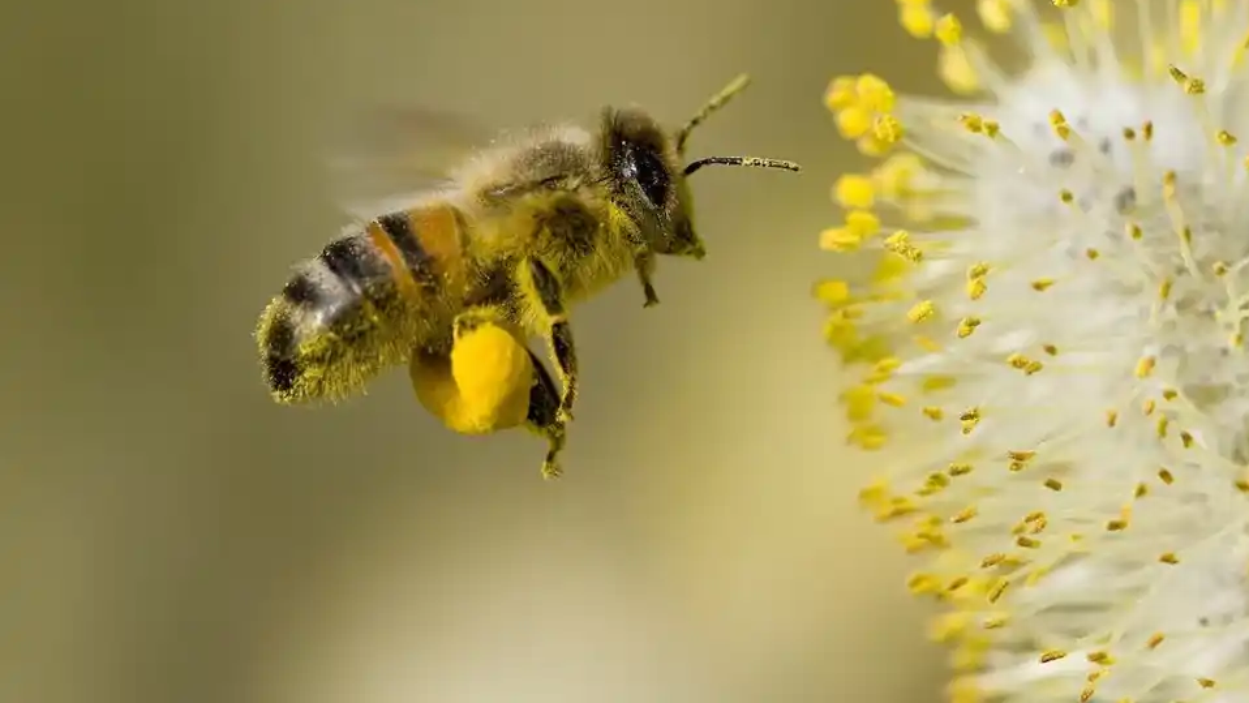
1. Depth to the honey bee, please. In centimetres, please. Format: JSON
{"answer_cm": 6.8}
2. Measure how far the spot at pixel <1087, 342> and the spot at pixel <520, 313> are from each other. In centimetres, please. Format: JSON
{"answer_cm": 1.6}
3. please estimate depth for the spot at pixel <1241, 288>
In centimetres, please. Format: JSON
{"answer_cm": 7.0}
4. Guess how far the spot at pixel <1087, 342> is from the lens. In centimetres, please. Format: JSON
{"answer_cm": 7.1}
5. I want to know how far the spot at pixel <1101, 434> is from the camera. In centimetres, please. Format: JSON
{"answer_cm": 7.1}
